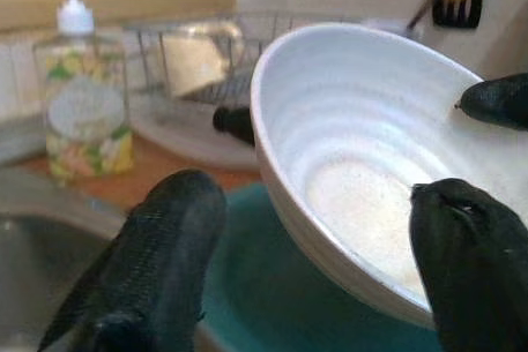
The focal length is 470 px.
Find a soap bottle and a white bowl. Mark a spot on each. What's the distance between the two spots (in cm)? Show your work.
Soap bottle: pixel (81, 66), depth ≈ 39.7 cm
White bowl: pixel (356, 120), depth ≈ 26.0 cm
Gap across the image ≈ 21.6 cm
Depth gap = 39.7 − 26.0 = 13.7 cm
Straight-line distance = √(gap across the image² + depth gap²) = √(21.6² + 13.7²) = 25.6 cm
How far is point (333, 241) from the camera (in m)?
0.138
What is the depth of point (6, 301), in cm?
38.0
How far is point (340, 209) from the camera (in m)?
0.231
